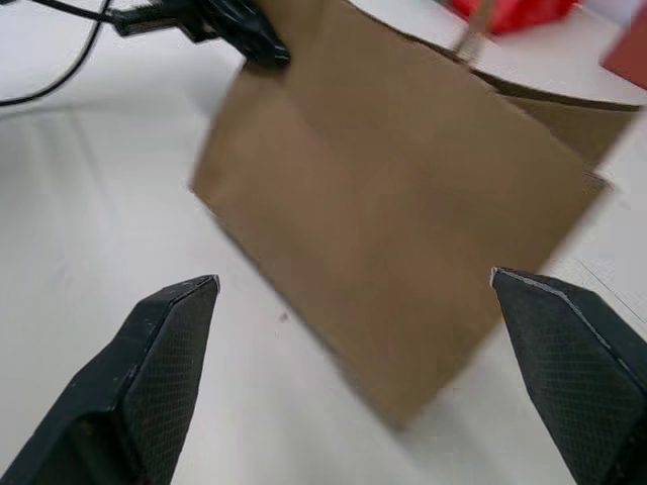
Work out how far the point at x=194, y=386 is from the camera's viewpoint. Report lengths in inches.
3.4
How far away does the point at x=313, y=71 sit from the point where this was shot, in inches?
9.0
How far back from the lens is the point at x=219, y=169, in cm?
28.4
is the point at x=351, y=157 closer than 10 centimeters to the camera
nope
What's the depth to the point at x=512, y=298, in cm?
9.5
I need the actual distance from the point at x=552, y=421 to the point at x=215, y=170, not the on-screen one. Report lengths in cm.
25.6
